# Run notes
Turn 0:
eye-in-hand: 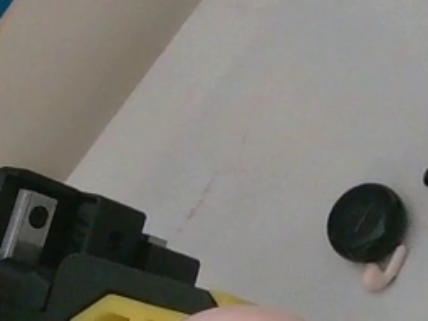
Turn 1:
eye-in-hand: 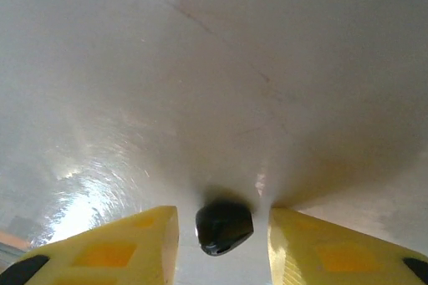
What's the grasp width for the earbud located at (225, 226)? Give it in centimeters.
about 1.6 cm
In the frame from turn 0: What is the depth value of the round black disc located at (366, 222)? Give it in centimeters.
about 38.1 cm
